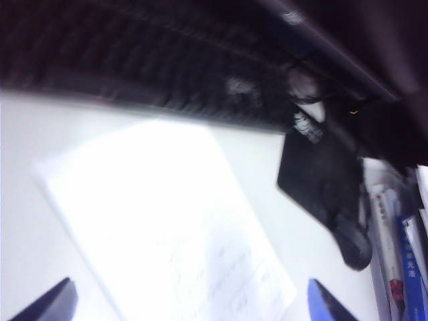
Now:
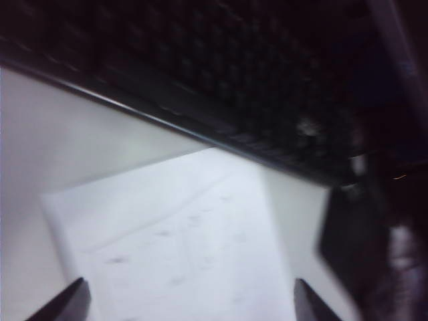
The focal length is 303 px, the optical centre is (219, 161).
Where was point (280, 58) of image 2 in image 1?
[194, 37]
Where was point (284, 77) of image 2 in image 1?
[201, 51]
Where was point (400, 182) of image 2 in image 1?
[358, 116]
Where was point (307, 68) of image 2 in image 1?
[223, 39]
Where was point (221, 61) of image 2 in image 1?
[137, 51]
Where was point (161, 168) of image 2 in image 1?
[114, 140]
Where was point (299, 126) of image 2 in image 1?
[227, 87]
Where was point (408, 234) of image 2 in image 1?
[382, 161]
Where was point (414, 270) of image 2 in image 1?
[389, 189]
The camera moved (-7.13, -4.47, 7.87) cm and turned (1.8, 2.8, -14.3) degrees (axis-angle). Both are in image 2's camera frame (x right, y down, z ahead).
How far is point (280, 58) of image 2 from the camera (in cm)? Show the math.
In image 1: (194, 37)
Lens distortion: small
With the camera's turn undone = (194, 37) rotated by (-1.8, -2.8, 14.3) degrees = (210, 43)
Disparity in x = 210 - 280 = -70 px
Pixels from centre = 210 - 219 = -9 px
Depth = (focal length · move right - pixels from centre · move ahead) / disparity = (303 · (-7.13) - (-9) · 7.87) / (-70) = (-2160.39 - (-70.83)) / (-70) = -2089.56 / (-70) = 29.9 cm
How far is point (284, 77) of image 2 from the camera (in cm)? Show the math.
In image 1: (201, 51)
Lens distortion: small
With the camera's turn undone = (201, 51) rotated by (-1.8, -2.8, 14.3) degrees = (213, 59)
Disparity in x = 213 - 284 = -71 px
Pixels from centre = 213 - 219 = -6 px
Depth = (focal length · move right - pixels from centre · move ahead) / disparity = (303 · (-7.13) - (-6) · 7.87) / (-71) = (-2160.39 - (-47.22)) / (-71) = -2113.17 / (-71) = 29.8 cm
